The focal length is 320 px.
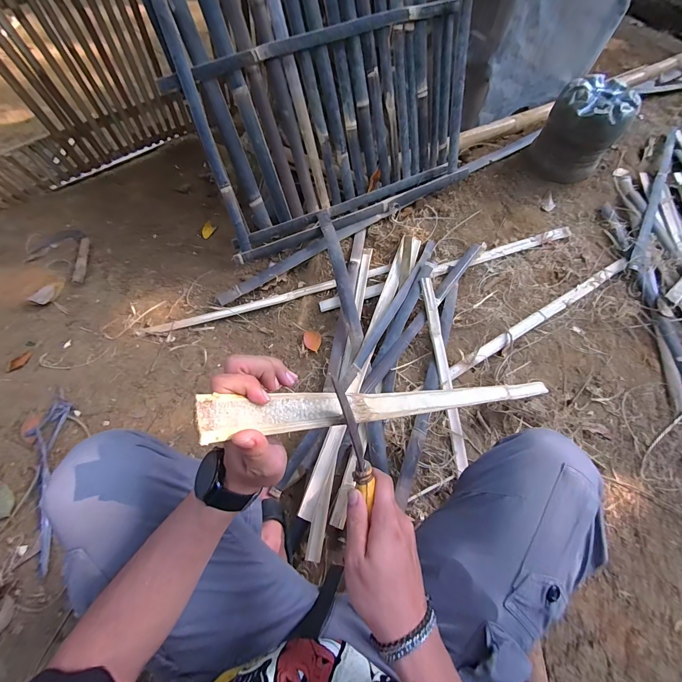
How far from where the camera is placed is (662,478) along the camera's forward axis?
75.4 cm

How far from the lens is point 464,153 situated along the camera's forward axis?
1.244 m

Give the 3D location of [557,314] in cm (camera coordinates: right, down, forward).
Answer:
(64.6, -8.0, 93.9)

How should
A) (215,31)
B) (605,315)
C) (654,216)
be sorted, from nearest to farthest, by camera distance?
(215,31)
(605,315)
(654,216)

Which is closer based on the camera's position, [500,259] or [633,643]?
[633,643]

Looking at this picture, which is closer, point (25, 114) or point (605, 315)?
point (605, 315)

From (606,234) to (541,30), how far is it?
858mm

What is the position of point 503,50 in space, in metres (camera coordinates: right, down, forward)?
(0.601, -1.072, 1.162)

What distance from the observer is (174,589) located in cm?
29.3

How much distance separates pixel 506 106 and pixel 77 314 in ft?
6.226

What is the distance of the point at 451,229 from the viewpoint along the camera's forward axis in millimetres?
1093

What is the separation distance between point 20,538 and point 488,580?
0.965 metres

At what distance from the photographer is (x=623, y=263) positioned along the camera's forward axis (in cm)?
100.0

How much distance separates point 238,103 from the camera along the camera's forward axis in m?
0.852

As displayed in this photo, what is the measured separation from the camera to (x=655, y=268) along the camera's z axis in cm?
97.4

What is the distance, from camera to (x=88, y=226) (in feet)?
3.994

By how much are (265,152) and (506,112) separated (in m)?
1.182

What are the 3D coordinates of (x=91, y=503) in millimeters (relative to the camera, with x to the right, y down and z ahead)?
(-258, 168, 325)

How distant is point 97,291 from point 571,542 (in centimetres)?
137.8

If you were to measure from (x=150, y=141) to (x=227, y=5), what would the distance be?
0.889 meters

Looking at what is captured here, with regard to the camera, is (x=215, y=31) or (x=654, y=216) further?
(x=654, y=216)

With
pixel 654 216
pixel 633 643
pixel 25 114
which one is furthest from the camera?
pixel 25 114

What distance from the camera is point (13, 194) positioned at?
1.258 meters
